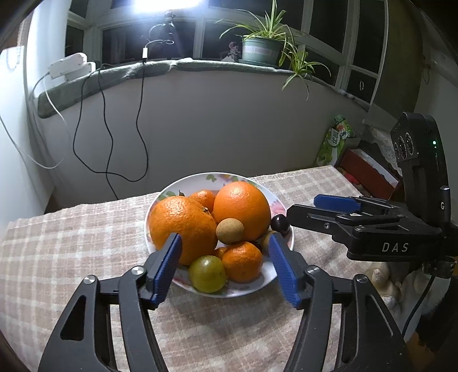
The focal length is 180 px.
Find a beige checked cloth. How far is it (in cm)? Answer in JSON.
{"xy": [258, 338], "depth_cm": 13.0}
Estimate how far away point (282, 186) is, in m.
0.32
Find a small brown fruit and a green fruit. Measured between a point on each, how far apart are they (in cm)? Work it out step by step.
Small brown fruit: at (229, 230), depth ≈ 15.8 cm
Green fruit: at (207, 274), depth ≈ 13.4 cm
Difference in the image plane ≈ 3.8 cm
Depth difference = 15.8 - 13.4 = 2.4 cm
Distance = sqrt(difference in the image plane^2 + depth difference^2) = sqrt(3.8^2 + 2.4^2) = 4.5 cm
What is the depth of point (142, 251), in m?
0.19
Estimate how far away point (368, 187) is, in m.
0.63
